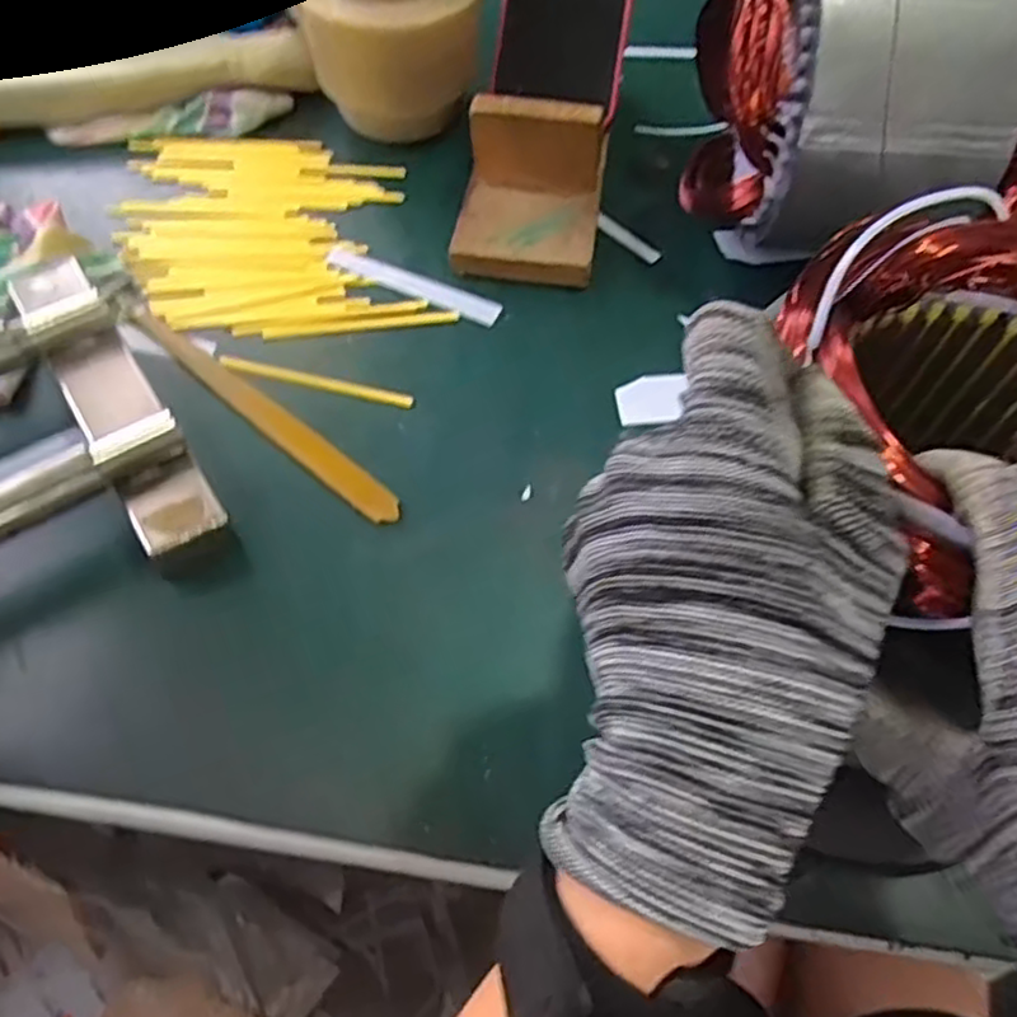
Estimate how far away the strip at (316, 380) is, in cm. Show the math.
Endpoints: (220, 361), (415, 403)
True size ≈ 10.7 cm
Size in pixels = √((415 - 220)² + (403 - 361)²) = 199 px
Focal length ≈ 820 px
Distance from the camera = focal length × true size / size in pixels = 820 × 10.7 / 199 = 44.1 cm
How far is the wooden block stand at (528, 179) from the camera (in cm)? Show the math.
Endpoints: (543, 99), (518, 282)
True size ≈ 10.7 cm
Size in pixels = √((543 - 518)² + (282 - 99)²) = 185 px
Distance from the camera = focal length × true size / size in pixels = 820 × 10.7 / 185 = 47.4 cm
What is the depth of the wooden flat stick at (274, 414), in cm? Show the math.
Endpoints: (132, 307), (399, 520)
True size ≈ 18.0 cm
Size in pixels = √((399 - 132)² + (520 - 307)²) = 342 px
Distance from the camera = focal length × true size / size in pixels = 820 × 18.0 / 342 = 43.2 cm
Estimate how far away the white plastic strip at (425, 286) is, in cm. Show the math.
Endpoints: (331, 251), (498, 318)
True size ≈ 10.6 cm
Size in pixels = √((498 - 331)² + (318 - 251)²) = 180 px
Distance from the camera = focal length × true size / size in pixels = 820 × 10.6 / 180 = 48.3 cm
